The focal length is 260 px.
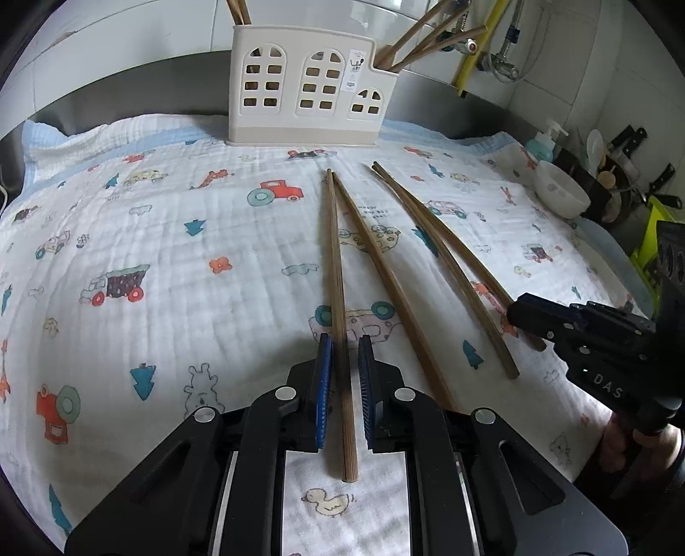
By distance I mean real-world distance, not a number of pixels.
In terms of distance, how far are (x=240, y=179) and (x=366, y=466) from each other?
0.748ft

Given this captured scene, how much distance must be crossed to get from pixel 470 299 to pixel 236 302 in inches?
5.85

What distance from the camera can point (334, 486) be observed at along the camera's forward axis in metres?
0.084

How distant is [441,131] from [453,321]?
0.469m

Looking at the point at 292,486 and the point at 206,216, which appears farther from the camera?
the point at 206,216

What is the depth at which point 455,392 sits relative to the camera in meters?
0.122

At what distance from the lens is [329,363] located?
106 millimetres

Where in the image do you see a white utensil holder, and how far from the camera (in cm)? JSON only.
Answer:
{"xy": [308, 86], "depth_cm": 22.4}

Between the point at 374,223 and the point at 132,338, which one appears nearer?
the point at 132,338

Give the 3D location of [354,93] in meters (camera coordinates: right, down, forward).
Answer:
(0.010, -0.207, 0.247)

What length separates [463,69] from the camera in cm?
36.4

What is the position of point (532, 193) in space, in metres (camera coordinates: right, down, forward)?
(0.335, -0.148, 0.369)

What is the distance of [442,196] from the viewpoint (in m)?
0.263

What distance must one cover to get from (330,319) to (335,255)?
0.148ft

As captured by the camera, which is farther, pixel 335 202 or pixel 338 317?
pixel 335 202

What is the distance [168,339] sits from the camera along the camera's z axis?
0.359 ft

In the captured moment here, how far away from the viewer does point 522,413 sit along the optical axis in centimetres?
11.7

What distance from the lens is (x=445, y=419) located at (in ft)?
0.222

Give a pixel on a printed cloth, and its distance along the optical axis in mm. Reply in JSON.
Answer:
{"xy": [171, 256], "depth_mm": 142}
